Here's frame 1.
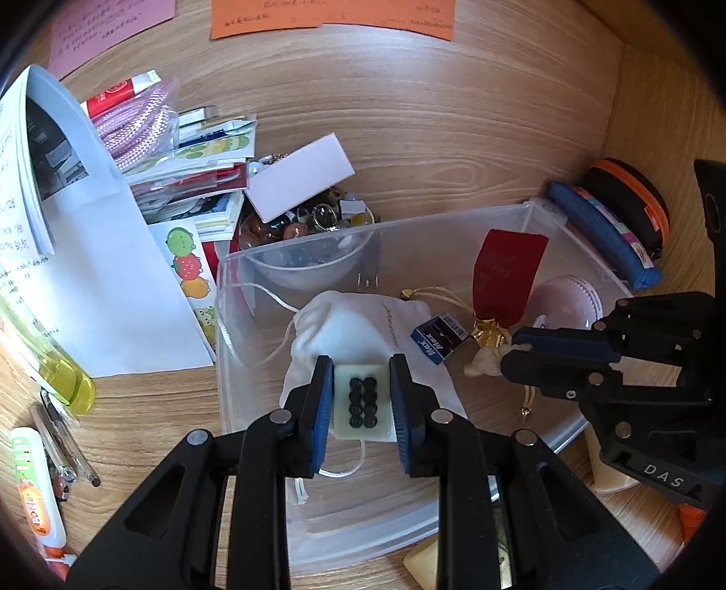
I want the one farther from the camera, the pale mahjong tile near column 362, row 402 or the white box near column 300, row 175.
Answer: The white box
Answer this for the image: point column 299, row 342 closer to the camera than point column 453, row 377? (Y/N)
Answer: Y
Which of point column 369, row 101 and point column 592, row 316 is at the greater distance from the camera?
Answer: Point column 369, row 101
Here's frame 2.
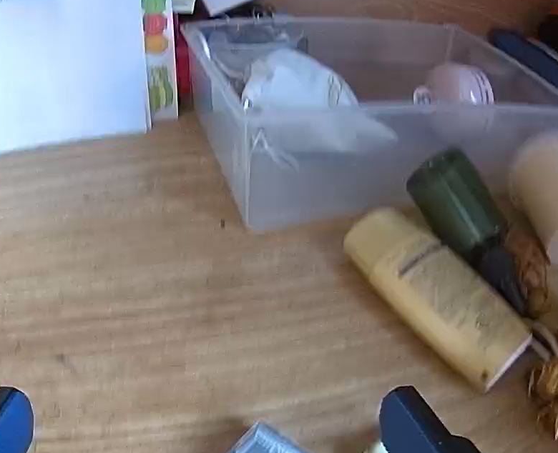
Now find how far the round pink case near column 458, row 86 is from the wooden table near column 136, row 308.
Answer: 25.9 cm
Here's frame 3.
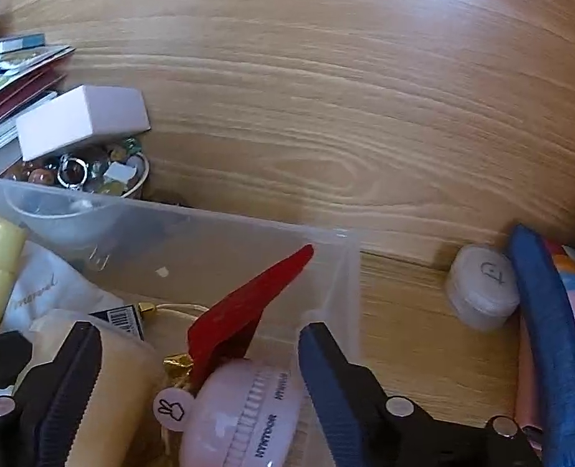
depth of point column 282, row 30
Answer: 22.8 cm
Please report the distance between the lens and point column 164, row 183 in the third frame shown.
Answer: 30.5 cm
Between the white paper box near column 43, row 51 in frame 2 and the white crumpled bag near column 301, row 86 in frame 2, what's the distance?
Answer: 17.7 cm
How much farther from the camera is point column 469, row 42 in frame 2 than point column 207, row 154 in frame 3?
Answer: 6.4 cm
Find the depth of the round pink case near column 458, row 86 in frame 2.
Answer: 28.8 cm
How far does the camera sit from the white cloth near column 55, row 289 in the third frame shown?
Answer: 19.0 cm
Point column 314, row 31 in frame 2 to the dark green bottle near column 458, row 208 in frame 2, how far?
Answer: 19.8 cm
